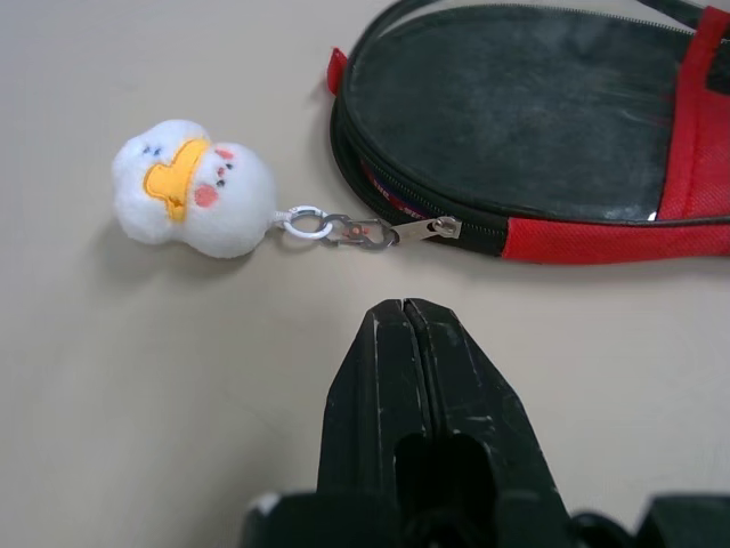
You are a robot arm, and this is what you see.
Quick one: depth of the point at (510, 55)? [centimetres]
22.9
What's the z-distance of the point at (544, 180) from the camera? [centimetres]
18.5
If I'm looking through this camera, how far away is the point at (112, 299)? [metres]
0.178
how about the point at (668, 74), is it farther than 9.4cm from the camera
yes
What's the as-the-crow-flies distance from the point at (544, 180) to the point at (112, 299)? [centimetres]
18.2
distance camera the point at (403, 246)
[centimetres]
18.5
